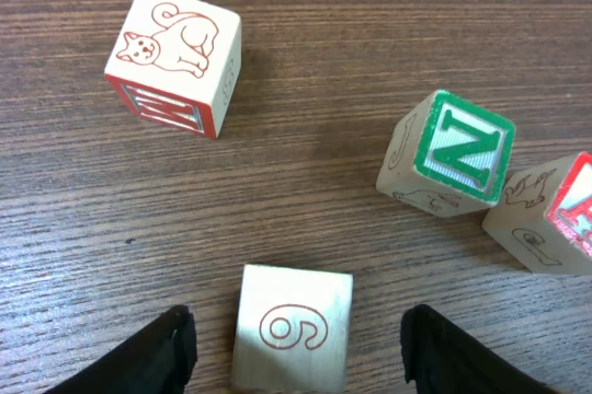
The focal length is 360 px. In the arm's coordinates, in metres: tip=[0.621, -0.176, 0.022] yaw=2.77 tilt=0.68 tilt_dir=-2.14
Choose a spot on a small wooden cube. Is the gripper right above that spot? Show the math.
Small wooden cube: at (565, 219)
Going straight down, the gripper lands at: (300, 322)
Offset right in the image ≈ 0.083 m
Offset up in the image ≈ 0.030 m
Image right, in the arm's axes = (cos(yaw), sin(yaw)) = (cos(2.77), sin(2.77)) = (-0.932, 0.363)
Image up, in the arm's axes = (-sin(yaw), cos(yaw)) = (-0.363, -0.932)
Move = offset right × image right + offset up × image up = 0.083 × (-0.932, 0.363) + 0.030 × (-0.363, -0.932) = (-0.088, 0.002) m
Goal = tip + move = (0.621, -0.176) + (-0.088, 0.002) = (0.533, -0.174) m
Distance to move = √((-0.088)² + 0.002²) = 0.088 m
Lined up (within 0.02 m)? 0.088 ≥ 0.02, so no
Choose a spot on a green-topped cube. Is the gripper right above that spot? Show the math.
Green-topped cube: at (448, 152)
Going straight down, the gripper lands at: (300, 322)
Offset right in the image ≈ 0.046 m
Offset up in the image ≈ 0.050 m
Image right, in the arm's axes = (cos(yaw), sin(yaw)) = (cos(2.77), sin(2.77)) = (-0.932, 0.363)
Image up, in the arm's axes = (-sin(yaw), cos(yaw)) = (-0.363, -0.932)
Move = offset right × image right + offset up × image up = 0.046 × (-0.932, 0.363) + 0.050 × (-0.363, -0.932) = (-0.061, -0.030) m
Goal = tip + move = (0.621, -0.176) + (-0.061, -0.030) = (0.560, -0.206) m
Distance to move = √((-0.061)² + (-0.030)²) = 0.068 m
Lined up (within 0.02 m)? 0.068 ≥ 0.02, so no
